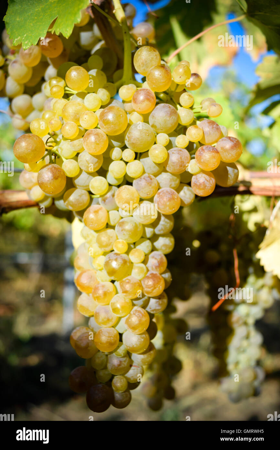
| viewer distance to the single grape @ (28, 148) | 211 millimetres. |
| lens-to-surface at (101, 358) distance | 234 millimetres. |
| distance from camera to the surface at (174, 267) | 303 millimetres. |
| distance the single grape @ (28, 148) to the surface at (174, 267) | 139 millimetres. |
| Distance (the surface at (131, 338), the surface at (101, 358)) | 22 millimetres. |
